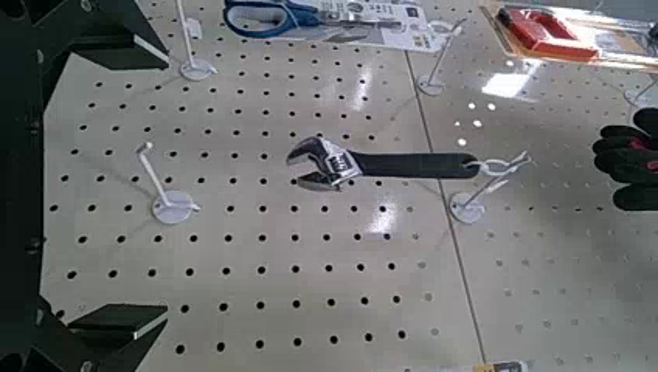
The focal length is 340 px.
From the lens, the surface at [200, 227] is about 29 cm away.
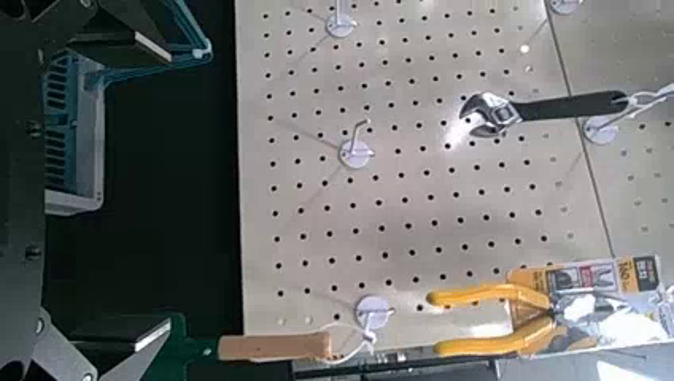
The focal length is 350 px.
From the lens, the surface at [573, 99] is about 31 cm away.
